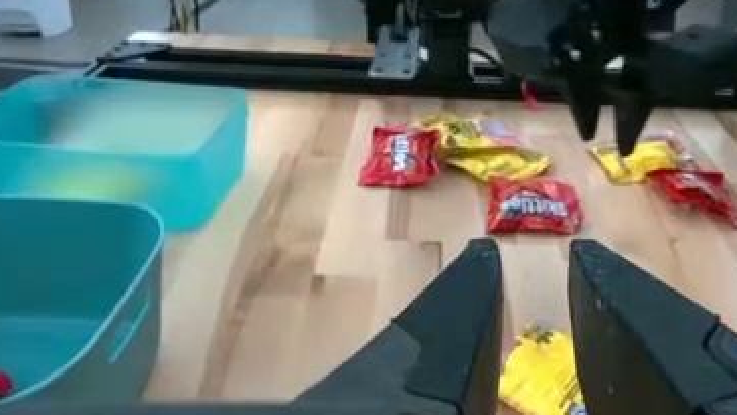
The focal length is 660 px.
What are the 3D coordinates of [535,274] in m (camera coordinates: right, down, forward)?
(0.118, 0.047, 0.455)

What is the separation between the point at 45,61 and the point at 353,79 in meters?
2.971

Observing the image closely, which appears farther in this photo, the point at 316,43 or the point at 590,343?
the point at 316,43

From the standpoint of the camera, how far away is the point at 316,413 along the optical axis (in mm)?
38

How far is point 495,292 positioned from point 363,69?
686mm

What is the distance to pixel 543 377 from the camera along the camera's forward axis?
1.134ft

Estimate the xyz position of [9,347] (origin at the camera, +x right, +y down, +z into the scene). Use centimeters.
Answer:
(-19.5, 7.6, 40.6)

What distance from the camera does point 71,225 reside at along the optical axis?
1.295 feet

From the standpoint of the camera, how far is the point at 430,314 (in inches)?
3.06

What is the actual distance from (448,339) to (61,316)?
15.50 inches

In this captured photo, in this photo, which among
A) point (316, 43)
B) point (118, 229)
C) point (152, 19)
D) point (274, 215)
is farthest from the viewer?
point (152, 19)

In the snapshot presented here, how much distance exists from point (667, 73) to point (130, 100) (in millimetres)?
442

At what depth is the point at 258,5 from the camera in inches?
152.93

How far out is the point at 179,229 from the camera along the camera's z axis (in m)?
0.508

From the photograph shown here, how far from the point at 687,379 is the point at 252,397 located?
33.5cm

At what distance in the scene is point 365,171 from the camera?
0.572 m

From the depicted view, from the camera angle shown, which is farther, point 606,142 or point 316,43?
point 316,43

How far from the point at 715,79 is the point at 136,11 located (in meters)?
4.050

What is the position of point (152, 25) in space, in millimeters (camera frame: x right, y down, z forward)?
(-1164, -1009, 3759)

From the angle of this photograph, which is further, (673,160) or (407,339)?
(673,160)

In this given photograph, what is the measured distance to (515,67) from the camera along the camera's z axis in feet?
1.284

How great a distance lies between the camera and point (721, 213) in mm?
508

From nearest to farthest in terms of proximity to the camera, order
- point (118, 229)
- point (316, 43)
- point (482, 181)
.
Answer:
point (118, 229) < point (482, 181) < point (316, 43)
